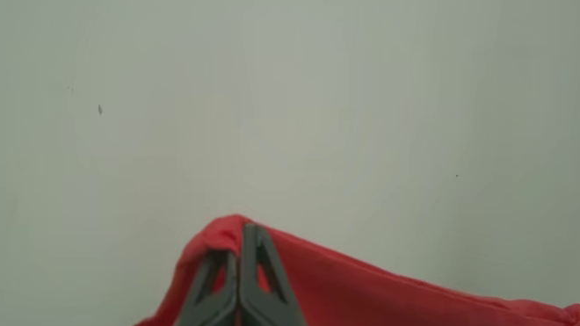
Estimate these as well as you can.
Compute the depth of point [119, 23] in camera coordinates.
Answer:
~0.376 m.
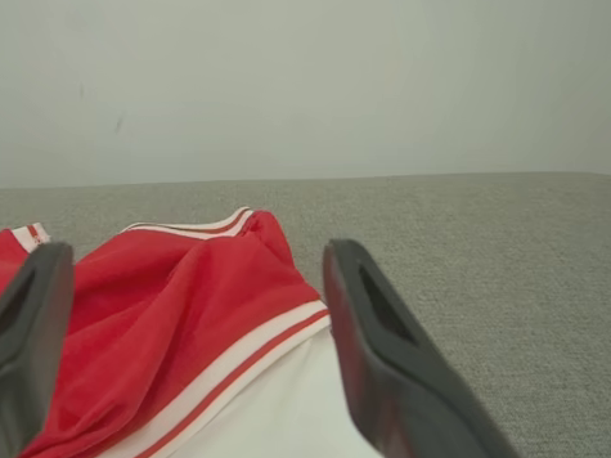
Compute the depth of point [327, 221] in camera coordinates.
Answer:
~0.408 m.
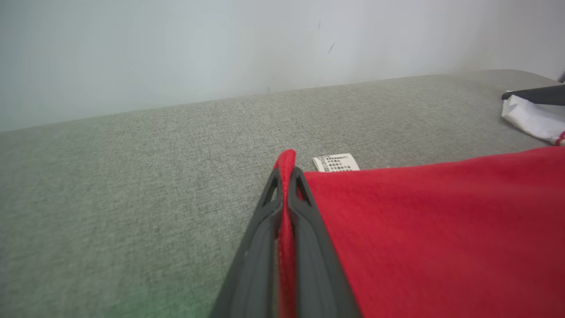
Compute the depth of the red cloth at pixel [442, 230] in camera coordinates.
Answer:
~0.090 m.
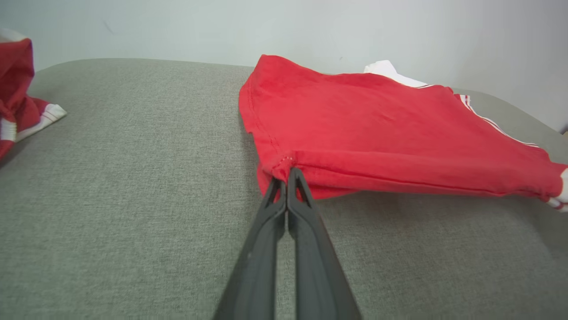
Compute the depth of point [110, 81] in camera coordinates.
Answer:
~0.285 m.
